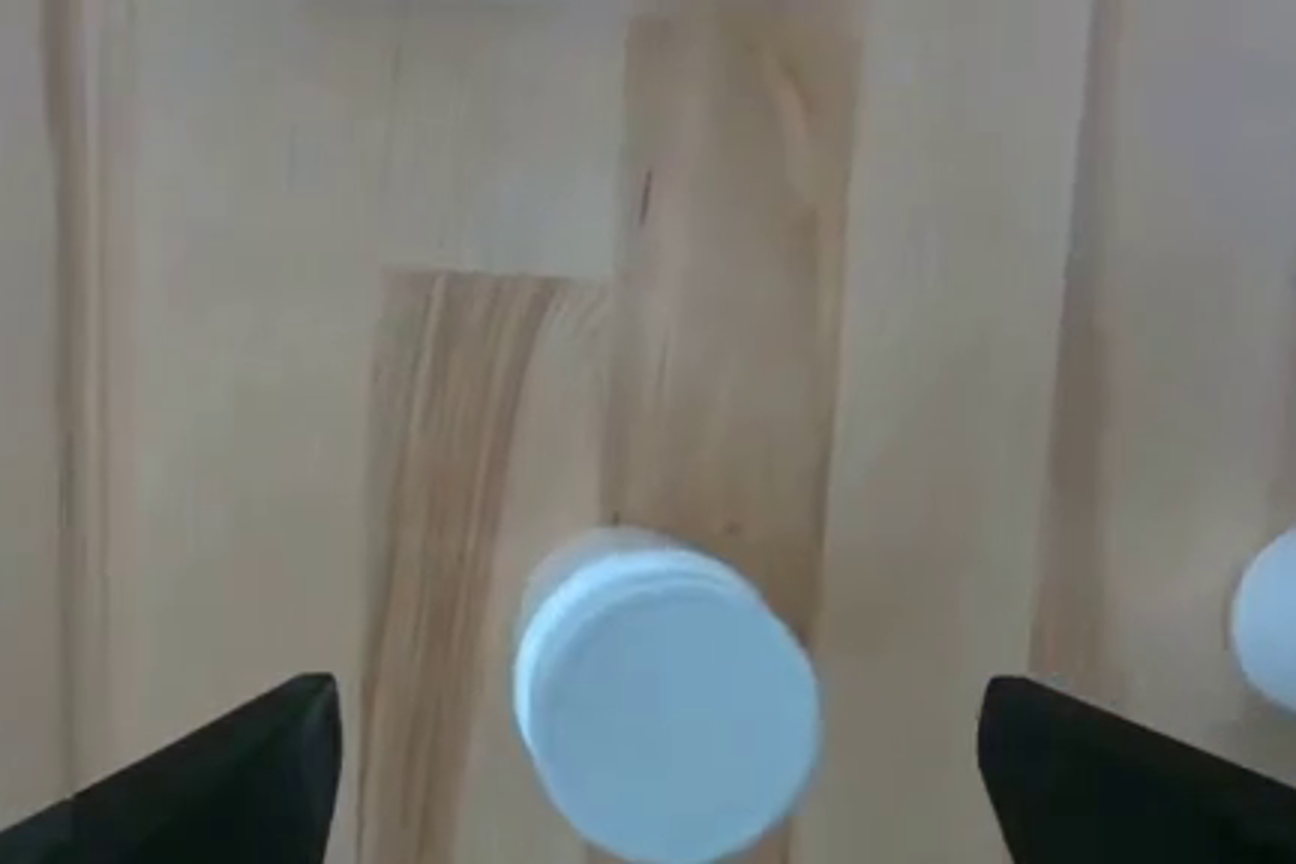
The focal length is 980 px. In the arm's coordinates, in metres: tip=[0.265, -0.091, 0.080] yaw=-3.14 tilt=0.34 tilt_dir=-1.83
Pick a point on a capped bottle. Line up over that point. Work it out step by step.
Capped bottle: pixel (667, 715)
Going straight down, the gripper lands at: (649, 698)
Gap right in the picture ≈ 0.003 m
Gap up in the picture ≈ -0.002 m
Picture right, in the arm's axes = (cos(yaw), sin(yaw)) = (cos(-3.14), sin(-3.14)) = (-1.000, -0.002)
Picture up, in the arm's axes = (-sin(yaw), cos(yaw)) = (0.002, -1.000)
Move = gap right · picture right + gap up · picture up = 0.003 · (-1.000, -0.002) + (-0.002) · (0.002, -1.000) = (-0.003, 0.002) m
Target = tip + move = (0.265, -0.091) + (-0.003, 0.002) = (0.262, -0.089) m
Distance to move = √((-0.003)² + 0.002²) = 0.004 m
Already lined up (within 0.02 m)? 0.004 < 0.02, so yes
